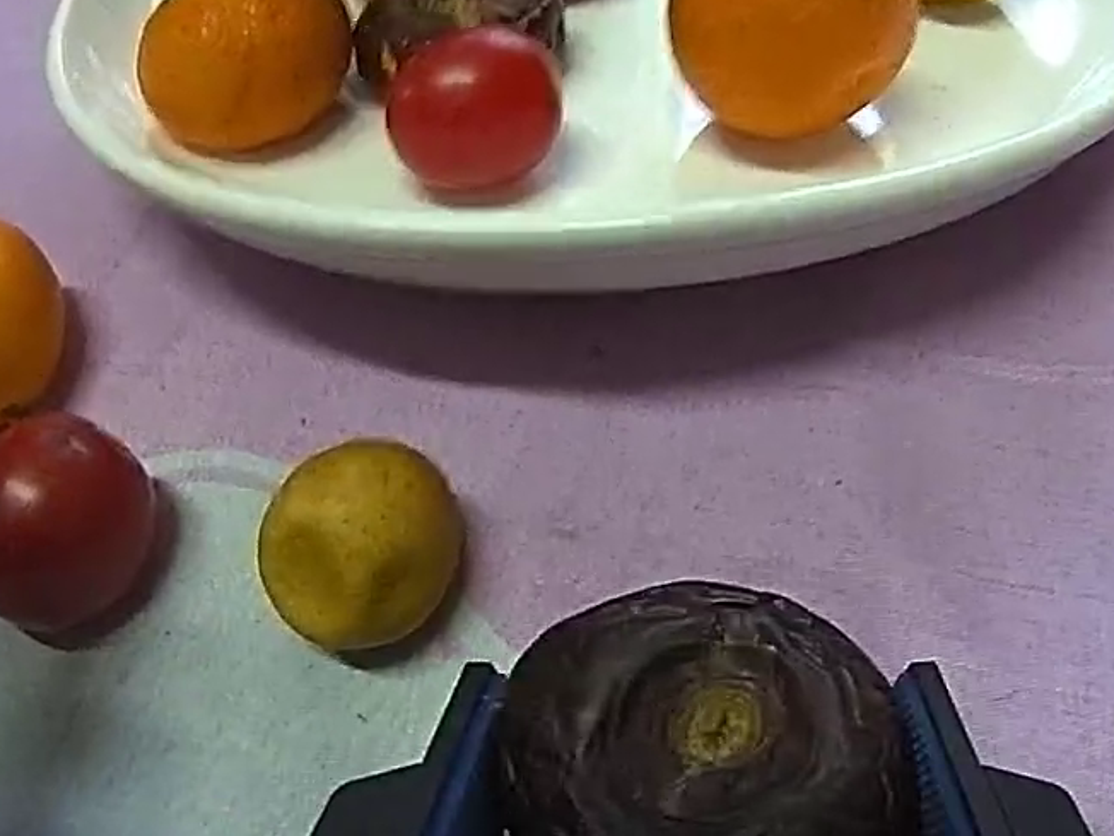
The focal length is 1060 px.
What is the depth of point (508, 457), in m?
0.157
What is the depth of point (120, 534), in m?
0.132
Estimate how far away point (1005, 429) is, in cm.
16.0
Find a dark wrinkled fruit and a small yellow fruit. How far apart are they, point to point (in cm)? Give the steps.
Dark wrinkled fruit: pixel (703, 759), depth ≈ 10.1 cm
Small yellow fruit: pixel (361, 529), depth ≈ 12.4 cm
Gap in the image plane ≈ 4.7 cm
Depth gap = 12.4 - 10.1 = 2.3 cm
Straight-line distance = √(gap in the image plane² + depth gap²) = √(4.7² + 2.3²) = 5.2 cm
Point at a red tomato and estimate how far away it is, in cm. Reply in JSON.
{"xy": [67, 498], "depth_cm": 12.6}
